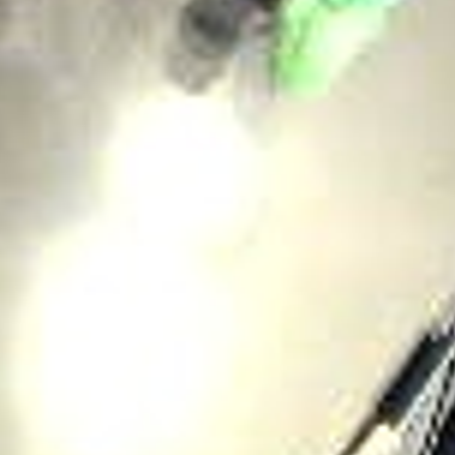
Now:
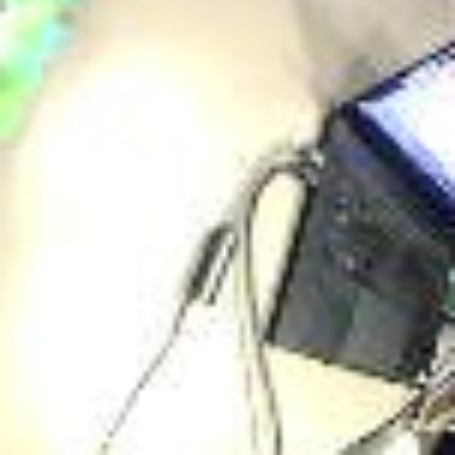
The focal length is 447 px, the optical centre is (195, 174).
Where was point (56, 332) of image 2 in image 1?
[213, 440]
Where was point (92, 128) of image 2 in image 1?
[367, 139]
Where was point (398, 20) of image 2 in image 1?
out of view
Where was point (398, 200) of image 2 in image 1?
out of view
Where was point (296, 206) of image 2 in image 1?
out of view
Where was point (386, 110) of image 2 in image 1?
out of view
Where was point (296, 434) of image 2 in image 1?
out of view
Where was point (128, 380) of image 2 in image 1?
out of view
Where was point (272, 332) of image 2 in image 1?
out of view
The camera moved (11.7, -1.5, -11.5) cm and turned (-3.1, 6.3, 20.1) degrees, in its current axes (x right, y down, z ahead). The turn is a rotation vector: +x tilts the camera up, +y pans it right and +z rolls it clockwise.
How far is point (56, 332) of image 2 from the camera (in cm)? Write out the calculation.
In image 1: (213, 440)
Lens distortion: too large to triangulate
Depth ≈ 28.3 cm
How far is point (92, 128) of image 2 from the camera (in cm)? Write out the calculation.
In image 1: (367, 139)
Lens distortion: too large to triangulate
Depth ≈ 31.3 cm
